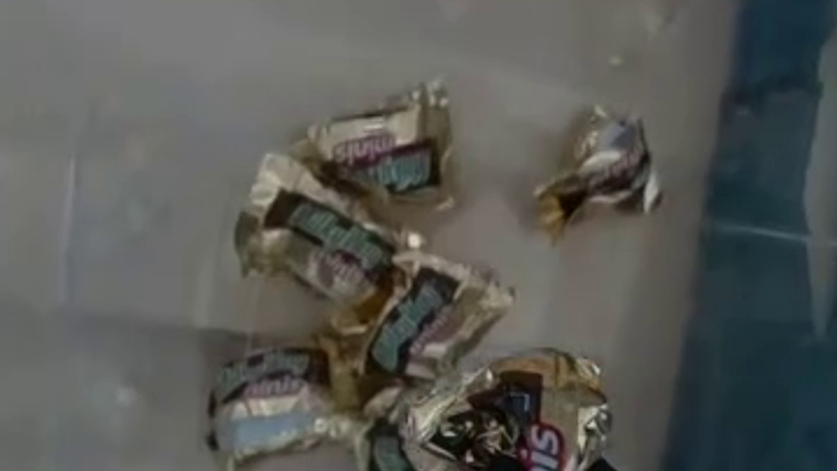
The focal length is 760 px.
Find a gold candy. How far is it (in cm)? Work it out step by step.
Location: (605, 180)
Endpoints: (553, 178), (648, 153)
Size in pixels = √((648 - 553)² + (178 - 153)²) = 98 px
Real size ≈ 3.0 cm
Distance = focal length × real size / size in pixels = 760 × 3.0 / 98 = 23.3 cm
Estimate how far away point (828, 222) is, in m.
0.263
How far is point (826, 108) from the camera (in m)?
0.253
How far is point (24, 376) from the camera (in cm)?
22.8
